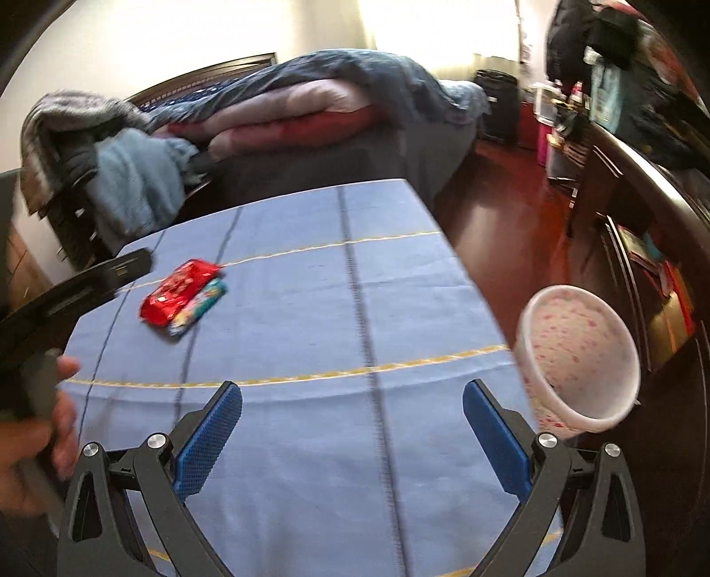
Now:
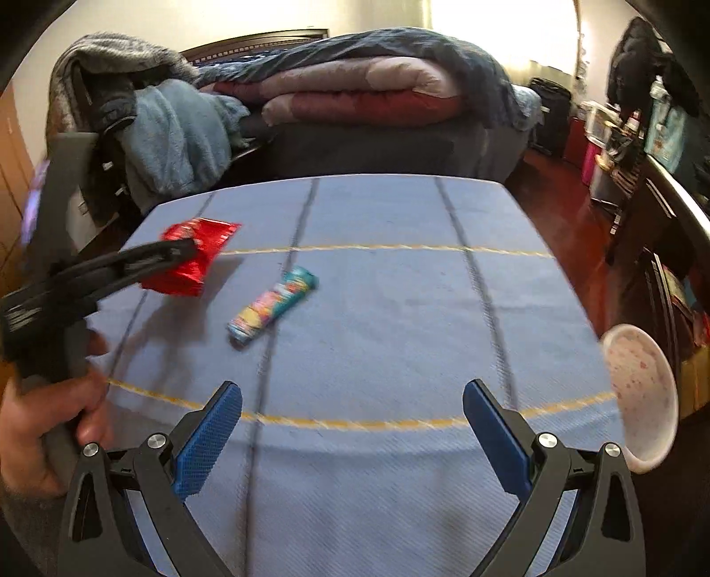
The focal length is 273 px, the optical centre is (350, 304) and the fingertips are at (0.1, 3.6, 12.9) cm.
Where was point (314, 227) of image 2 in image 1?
[232, 247]
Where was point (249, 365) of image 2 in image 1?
[179, 352]
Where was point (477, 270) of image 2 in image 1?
[353, 258]
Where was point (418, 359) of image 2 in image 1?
[289, 333]
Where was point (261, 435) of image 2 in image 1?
[184, 396]
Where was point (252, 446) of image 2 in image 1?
[177, 404]
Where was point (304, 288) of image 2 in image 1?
[217, 293]
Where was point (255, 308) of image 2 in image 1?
[183, 312]
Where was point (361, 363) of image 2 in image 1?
[249, 340]
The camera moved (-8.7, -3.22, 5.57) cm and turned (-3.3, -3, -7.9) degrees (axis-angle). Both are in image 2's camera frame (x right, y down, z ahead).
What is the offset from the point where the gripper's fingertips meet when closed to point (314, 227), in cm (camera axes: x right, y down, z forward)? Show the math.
Match in image 1: (232, 247)
Lens distortion: too large to triangulate
Depth ≈ 27.3 cm
Right of the camera ≈ -3.7 cm
Down from the camera ≈ -8.0 cm
Offset = (right, down, depth) - fingertips = (-3.7, -8.0, 27.3) - (0.1, 3.6, 12.9) = (-3.8, -11.6, 14.4) cm
Is that point where the fingertips would close? no
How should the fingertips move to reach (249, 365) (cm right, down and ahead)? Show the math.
Match in image 1: (179, 352)
Lens distortion: too large to triangulate
Depth ≈ 18.0 cm
Right of the camera ≈ -7.2 cm
Down from the camera ≈ 4.3 cm
Offset = (right, down, depth) - fingertips = (-7.2, 4.3, 18.0) - (0.1, 3.6, 12.9) = (-7.3, 0.7, 5.1) cm
Is that point where the fingertips would close? no
